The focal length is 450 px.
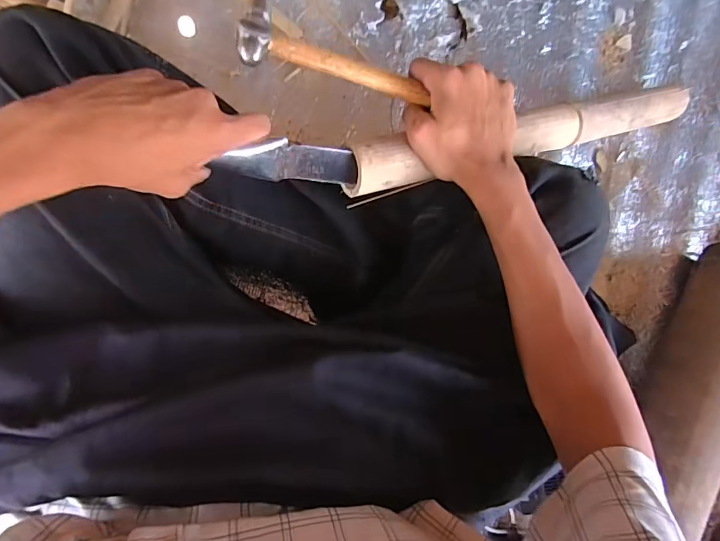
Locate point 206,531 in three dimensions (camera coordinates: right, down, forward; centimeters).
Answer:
(-10.3, 17.5, 30.0)

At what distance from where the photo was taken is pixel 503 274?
0.413 meters

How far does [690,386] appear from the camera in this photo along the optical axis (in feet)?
1.674

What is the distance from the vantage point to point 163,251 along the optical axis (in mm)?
416

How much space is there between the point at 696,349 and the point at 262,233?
1.692ft

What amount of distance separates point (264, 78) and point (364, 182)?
0.294 metres

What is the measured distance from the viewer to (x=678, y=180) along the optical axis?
25.03 inches

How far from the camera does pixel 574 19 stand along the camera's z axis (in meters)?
0.652

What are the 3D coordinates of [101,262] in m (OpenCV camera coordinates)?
(-0.222, -0.007, 0.385)

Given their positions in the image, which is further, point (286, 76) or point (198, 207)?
point (286, 76)

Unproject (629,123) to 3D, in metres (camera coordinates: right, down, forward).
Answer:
(0.340, -0.185, 0.564)

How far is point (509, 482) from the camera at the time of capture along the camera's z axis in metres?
0.412

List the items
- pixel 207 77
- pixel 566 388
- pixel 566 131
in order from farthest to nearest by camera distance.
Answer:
pixel 207 77
pixel 566 131
pixel 566 388

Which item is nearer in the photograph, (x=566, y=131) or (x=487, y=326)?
(x=487, y=326)

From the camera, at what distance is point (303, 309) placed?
0.565 meters

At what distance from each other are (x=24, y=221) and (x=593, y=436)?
0.506 m

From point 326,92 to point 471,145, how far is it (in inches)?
11.25

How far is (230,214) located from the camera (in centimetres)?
43.9

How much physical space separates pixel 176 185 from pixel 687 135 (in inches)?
27.38

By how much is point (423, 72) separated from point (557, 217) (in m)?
0.188

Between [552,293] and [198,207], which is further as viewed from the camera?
[198,207]

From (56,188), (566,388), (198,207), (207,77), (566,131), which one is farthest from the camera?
(207,77)

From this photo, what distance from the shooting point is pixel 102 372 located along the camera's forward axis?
351 millimetres
